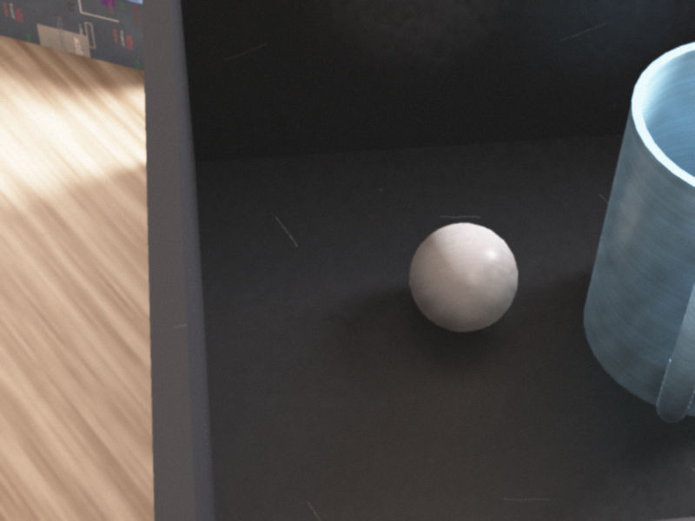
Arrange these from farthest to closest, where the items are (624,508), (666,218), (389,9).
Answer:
(389,9) → (624,508) → (666,218)

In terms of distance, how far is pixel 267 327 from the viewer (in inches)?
20.07

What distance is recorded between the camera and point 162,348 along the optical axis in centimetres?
29.0

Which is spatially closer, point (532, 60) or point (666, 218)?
point (666, 218)

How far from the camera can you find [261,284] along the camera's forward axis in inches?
20.64

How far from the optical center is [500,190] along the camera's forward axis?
0.561 meters

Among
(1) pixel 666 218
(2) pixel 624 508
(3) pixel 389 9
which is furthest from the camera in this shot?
(3) pixel 389 9

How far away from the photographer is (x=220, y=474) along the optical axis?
1.529 ft

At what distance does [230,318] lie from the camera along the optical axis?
0.513 metres

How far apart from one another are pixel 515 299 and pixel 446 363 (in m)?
0.042

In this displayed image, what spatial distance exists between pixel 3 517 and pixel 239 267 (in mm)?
133

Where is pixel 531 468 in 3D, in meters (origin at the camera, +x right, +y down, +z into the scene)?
(0.063, 0.072, 0.470)

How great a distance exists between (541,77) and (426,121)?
0.051 m

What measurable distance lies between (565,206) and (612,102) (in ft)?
0.170

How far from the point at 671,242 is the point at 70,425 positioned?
217 millimetres

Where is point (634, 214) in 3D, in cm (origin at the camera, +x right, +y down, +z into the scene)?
(9.4, -1.5, 44.5)

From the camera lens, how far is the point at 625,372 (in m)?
0.489

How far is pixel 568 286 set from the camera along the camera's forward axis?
527 mm

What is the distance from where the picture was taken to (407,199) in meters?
0.557

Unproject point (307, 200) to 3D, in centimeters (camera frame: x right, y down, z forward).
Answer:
(-1.6, -2.5, 55.5)

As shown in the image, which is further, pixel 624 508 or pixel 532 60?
pixel 532 60

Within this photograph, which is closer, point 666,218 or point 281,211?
point 666,218

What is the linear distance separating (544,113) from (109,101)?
0.620 ft
